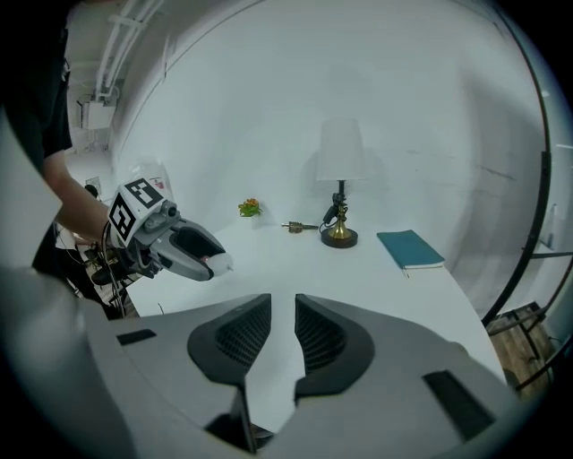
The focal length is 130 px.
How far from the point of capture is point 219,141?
2.057ft

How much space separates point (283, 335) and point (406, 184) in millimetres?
614

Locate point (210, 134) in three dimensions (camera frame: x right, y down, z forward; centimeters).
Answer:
(-43.3, -54.9, 63.3)

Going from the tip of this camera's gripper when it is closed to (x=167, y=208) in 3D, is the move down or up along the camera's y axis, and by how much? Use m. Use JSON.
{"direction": "up", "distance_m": 0.088}

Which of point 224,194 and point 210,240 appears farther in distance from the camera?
point 224,194

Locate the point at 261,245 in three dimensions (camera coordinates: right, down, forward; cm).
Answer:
(-8.9, 5.7, 50.2)

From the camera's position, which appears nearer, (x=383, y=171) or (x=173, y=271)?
(x=173, y=271)

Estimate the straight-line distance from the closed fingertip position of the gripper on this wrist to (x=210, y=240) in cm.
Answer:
18.3

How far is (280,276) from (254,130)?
0.632 metres

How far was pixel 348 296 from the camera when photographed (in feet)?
0.822

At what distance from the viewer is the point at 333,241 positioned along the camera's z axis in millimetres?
437

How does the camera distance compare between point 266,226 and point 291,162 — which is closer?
point 291,162

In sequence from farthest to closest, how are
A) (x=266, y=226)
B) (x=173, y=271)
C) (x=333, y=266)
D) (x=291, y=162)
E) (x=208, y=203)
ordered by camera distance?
(x=208, y=203)
(x=266, y=226)
(x=291, y=162)
(x=333, y=266)
(x=173, y=271)

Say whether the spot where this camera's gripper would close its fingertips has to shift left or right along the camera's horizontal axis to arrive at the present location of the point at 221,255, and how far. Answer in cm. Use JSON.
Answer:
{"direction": "left", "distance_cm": 10.2}

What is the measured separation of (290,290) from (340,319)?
236 mm

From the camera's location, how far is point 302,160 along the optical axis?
1.714 feet

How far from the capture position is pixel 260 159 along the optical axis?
1.914 ft

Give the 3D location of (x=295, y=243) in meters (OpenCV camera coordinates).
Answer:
(0.033, 0.049, 0.488)

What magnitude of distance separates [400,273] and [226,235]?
0.686 meters

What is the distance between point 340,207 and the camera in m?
0.423

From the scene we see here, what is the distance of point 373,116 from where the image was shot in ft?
1.185

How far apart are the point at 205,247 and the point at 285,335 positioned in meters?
0.209

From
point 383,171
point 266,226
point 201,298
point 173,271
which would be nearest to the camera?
point 173,271

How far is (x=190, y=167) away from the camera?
0.777 meters

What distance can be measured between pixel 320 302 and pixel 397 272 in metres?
0.325

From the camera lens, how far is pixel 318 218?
582mm

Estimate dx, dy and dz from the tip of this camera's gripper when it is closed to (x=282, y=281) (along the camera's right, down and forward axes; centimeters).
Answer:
(-0.1, 7.2, 20.8)
